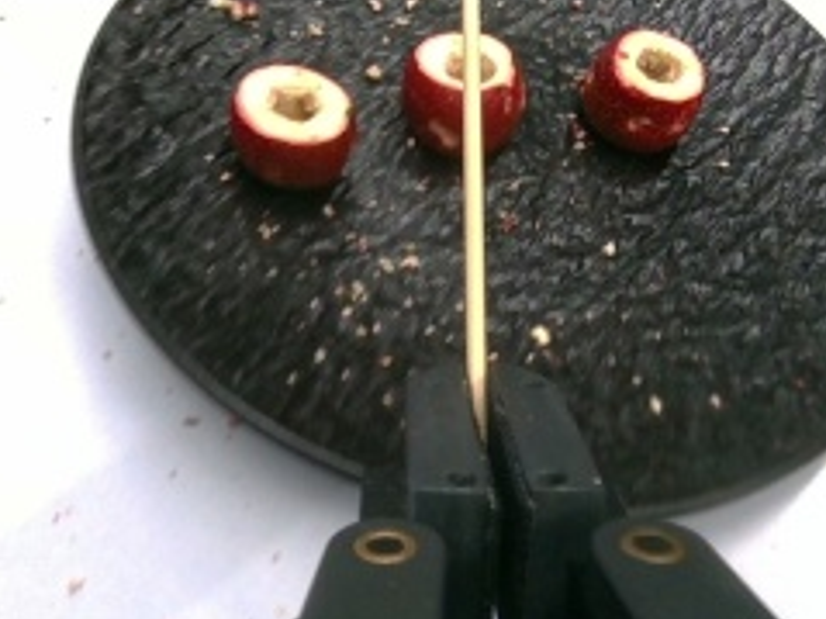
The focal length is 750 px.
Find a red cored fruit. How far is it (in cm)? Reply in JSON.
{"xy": [292, 115], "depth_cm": 17.9}
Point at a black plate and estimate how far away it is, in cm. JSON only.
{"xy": [710, 268], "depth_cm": 18.7}
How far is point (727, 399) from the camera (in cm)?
16.2
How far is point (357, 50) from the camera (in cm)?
20.8
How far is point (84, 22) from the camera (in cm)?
21.5
